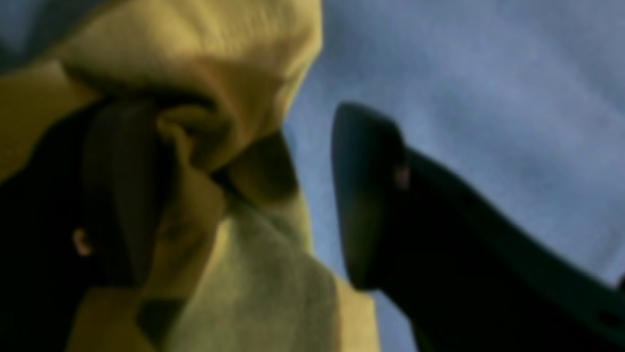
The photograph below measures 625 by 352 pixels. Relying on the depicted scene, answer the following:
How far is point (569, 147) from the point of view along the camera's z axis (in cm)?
17.2

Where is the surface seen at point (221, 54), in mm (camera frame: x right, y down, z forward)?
(-20, -27, 95)

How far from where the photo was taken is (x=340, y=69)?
0.394ft

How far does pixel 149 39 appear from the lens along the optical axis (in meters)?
0.090

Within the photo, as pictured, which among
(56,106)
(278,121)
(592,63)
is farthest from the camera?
(592,63)

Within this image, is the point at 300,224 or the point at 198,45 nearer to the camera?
the point at 198,45

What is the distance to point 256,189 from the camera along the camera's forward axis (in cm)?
10.8

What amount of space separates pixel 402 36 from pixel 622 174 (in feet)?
0.402

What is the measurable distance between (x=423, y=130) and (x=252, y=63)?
0.064m

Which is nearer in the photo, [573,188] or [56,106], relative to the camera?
[56,106]

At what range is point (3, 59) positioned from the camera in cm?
8.3

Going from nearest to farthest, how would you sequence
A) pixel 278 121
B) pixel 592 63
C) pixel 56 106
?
pixel 56 106
pixel 278 121
pixel 592 63

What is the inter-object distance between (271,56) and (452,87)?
0.064 metres

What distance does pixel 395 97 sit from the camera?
131mm

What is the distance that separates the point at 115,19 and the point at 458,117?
0.105 metres

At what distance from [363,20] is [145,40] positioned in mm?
58

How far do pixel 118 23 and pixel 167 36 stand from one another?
12 mm

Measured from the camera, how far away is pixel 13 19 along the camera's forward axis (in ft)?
0.268

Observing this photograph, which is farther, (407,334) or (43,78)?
(407,334)

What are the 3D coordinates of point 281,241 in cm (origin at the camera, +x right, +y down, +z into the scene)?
(-0.8, 1.7, 11.5)

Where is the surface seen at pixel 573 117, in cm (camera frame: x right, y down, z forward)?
(9.0, -2.1, 16.7)

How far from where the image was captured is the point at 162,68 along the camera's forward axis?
0.296ft

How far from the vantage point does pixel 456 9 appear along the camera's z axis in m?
0.129
